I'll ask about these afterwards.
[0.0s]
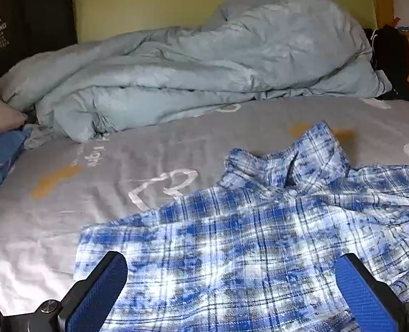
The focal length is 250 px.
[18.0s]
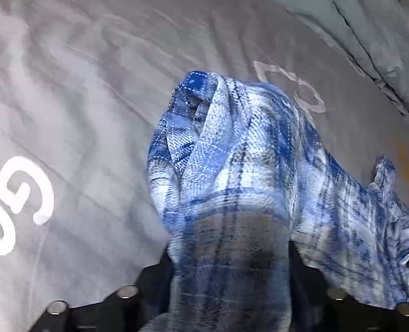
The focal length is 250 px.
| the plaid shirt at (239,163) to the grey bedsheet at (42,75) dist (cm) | 14 |
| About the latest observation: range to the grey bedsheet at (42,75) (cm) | 13 |
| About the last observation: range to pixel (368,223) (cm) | 17 |
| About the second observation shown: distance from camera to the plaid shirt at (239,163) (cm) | 9 |
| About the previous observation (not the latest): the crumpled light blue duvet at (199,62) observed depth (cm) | 66 |
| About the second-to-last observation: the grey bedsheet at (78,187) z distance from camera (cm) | 44 |
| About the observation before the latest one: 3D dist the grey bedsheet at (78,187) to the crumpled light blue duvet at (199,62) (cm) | 46 |
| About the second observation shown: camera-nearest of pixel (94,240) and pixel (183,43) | pixel (94,240) |
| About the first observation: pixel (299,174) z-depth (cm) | 34 |
